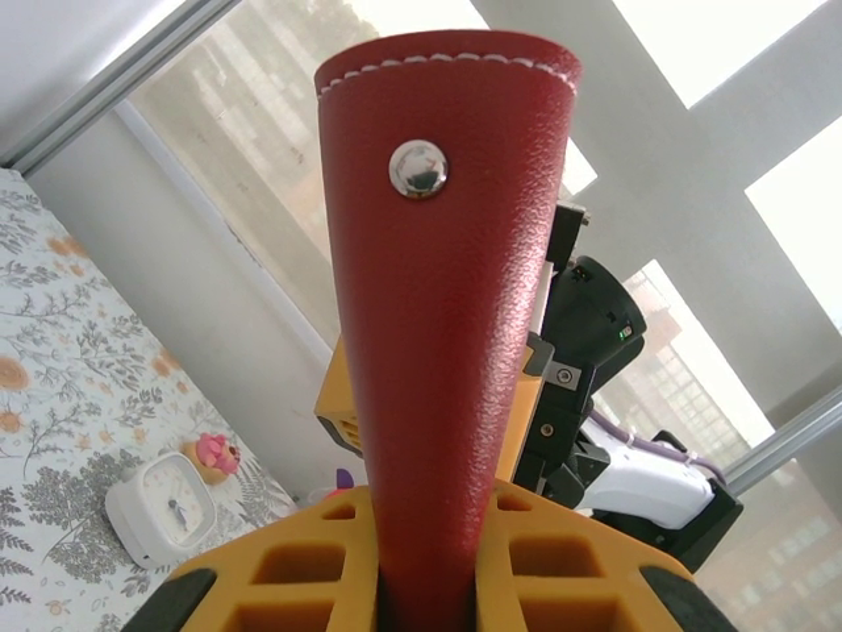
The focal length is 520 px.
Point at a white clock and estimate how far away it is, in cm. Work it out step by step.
Location: (162, 512)
Edges: (117, 533), (207, 488)
Span in pixels = √((207 − 117)² + (533 − 488)²) = 101 px
Real span ≈ 9.4 cm
Distance from the camera = focal length × real span ÷ span in pixels = 520 × 9.4 ÷ 101 = 48.4 cm
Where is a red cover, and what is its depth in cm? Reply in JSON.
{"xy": [437, 273], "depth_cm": 5.7}
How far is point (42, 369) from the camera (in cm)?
50.4
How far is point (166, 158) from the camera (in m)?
0.785
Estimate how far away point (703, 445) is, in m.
0.866
